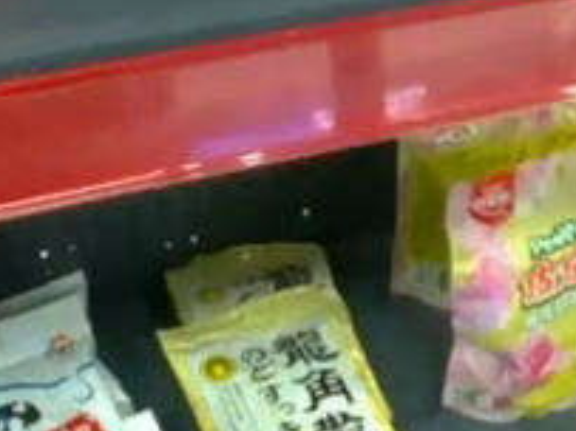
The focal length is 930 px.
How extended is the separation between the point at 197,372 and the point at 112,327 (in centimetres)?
9.5

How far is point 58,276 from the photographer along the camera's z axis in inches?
28.43

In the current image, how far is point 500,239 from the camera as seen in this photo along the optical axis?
59.2 cm

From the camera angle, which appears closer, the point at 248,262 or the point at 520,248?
the point at 520,248

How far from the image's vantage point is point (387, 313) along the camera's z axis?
2.438ft

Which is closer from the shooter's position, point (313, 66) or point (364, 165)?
point (313, 66)

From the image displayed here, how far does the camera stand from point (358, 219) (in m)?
0.802

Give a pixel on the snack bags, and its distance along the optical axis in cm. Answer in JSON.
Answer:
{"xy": [288, 423], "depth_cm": 63.3}

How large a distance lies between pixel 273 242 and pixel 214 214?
0.214 ft

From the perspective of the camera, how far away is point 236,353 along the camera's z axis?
2.210ft

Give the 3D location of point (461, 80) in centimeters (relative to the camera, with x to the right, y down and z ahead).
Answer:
(5.6, -4.4, 31.5)

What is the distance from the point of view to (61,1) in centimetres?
29.8

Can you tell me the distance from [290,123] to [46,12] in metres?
0.083

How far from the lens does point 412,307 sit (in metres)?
0.749

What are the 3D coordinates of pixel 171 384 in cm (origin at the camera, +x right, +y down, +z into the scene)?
(-8.7, 12.5, 67.8)

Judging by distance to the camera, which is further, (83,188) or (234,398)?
(234,398)

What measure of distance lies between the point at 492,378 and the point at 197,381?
207 mm

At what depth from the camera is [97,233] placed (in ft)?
2.330
